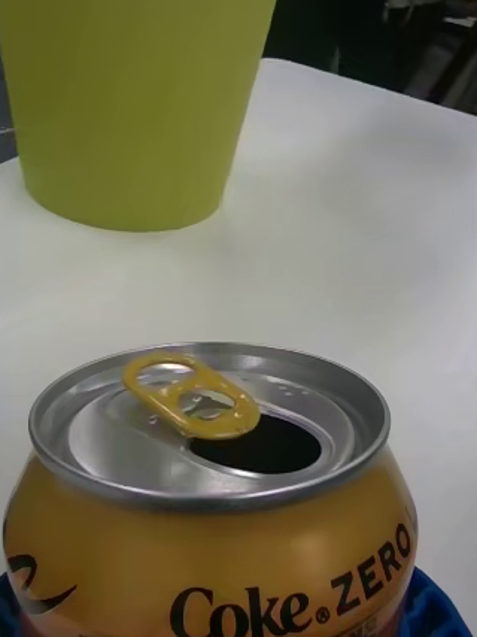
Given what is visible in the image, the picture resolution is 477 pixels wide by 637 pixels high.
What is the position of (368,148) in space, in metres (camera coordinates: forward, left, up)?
(0.647, -0.139, 0.180)

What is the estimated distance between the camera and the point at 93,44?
0.339m

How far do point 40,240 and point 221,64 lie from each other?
0.160 metres

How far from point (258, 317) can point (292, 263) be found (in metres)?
0.076

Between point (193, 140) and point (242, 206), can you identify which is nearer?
point (193, 140)

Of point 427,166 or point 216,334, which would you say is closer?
point 216,334

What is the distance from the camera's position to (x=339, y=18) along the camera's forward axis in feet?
5.360

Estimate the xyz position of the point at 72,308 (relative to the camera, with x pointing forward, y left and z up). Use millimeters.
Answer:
(339, 97, 6)

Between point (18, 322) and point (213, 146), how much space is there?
18.5cm

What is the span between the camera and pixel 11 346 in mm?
304

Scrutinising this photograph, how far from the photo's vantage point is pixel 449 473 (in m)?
0.285

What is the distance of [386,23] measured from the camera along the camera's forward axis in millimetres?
1612

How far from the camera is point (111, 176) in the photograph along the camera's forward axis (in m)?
0.395

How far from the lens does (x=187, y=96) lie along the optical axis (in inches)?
14.64

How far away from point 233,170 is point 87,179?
0.176 metres

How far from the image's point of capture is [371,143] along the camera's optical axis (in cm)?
66.2

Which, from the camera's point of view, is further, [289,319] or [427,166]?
[427,166]
